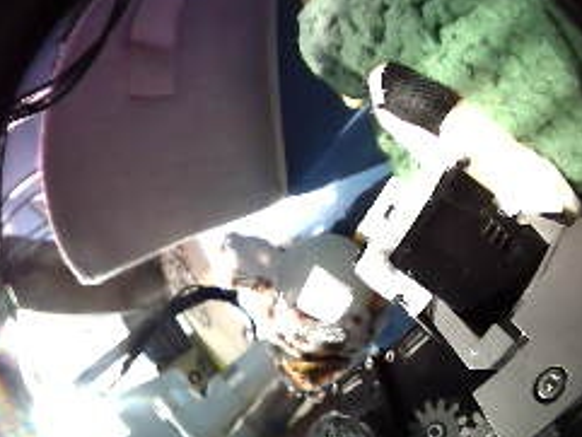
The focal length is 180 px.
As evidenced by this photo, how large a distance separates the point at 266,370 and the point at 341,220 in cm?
39.7

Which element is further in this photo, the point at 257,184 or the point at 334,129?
the point at 257,184

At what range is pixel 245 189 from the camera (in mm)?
128

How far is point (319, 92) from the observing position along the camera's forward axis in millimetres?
110

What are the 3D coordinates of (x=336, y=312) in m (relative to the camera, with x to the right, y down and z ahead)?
(0.016, 0.035, 0.062)

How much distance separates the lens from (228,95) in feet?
0.333

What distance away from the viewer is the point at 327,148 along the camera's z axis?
4.80 inches

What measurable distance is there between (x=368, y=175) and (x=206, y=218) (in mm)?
106

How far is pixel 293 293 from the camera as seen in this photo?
0.076 meters

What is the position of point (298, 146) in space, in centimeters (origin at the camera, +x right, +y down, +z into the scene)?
(0.4, -5.6, 13.8)

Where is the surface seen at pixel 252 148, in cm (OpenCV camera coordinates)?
(-2.8, -4.8, 12.4)

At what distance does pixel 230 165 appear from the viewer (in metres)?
0.115

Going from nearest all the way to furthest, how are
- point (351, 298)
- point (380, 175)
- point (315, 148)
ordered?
point (351, 298)
point (380, 175)
point (315, 148)

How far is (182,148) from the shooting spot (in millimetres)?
90

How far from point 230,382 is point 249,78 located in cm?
48.0

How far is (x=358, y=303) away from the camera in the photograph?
72 mm

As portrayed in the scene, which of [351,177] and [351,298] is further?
[351,177]

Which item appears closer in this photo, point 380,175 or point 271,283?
point 271,283

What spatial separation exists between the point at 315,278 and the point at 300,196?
9.8 centimetres

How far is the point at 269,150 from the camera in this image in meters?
0.135

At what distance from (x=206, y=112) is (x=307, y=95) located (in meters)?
0.070

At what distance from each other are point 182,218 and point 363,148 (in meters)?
0.116

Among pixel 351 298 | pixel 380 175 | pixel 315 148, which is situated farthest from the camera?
pixel 315 148
